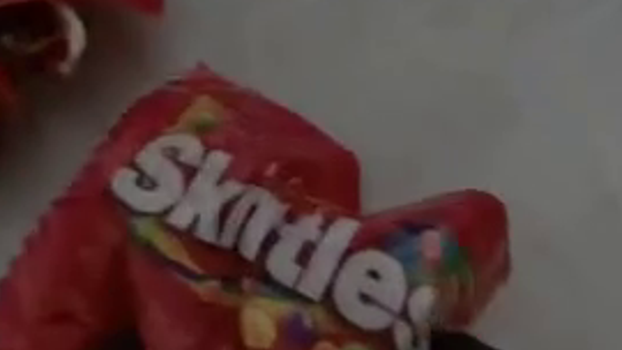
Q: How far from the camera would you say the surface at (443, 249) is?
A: 4.0in
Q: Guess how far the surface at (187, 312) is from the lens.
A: 3.7in
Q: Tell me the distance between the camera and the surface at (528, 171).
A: 5.3in
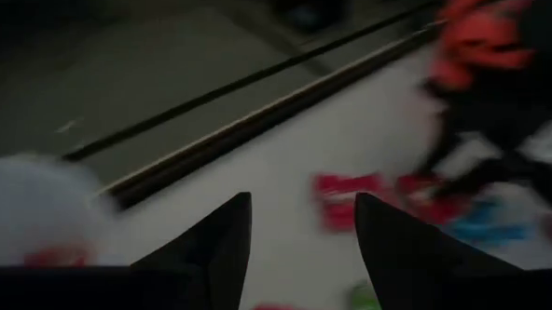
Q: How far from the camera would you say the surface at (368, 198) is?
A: 3.9in
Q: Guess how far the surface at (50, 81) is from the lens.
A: 69.0in
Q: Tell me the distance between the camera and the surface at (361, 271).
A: 11.1in
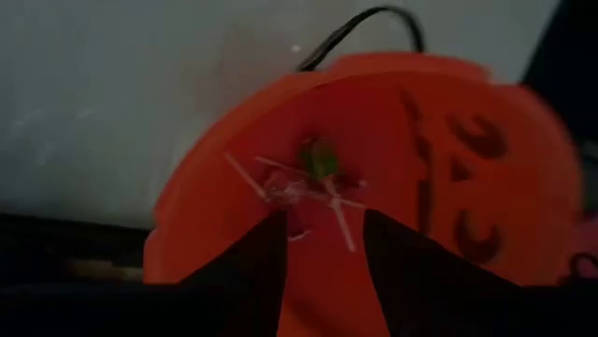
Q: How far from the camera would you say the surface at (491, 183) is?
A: 6.3in
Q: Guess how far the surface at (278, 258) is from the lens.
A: 3.3in
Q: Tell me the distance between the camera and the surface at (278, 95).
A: 3.7in
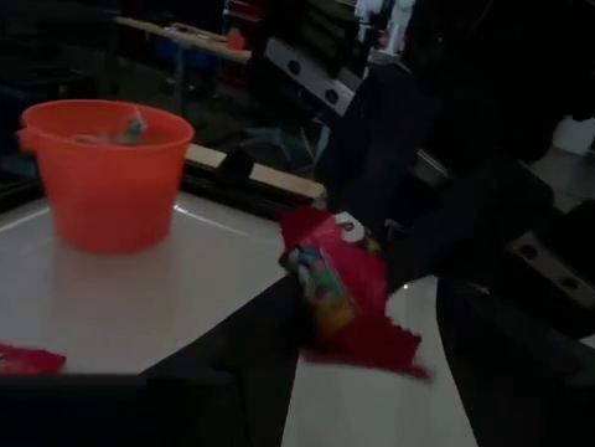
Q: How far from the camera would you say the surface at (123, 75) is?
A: 145.9in
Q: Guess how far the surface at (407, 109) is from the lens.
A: 5.2in
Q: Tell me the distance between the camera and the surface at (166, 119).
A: 18.0in
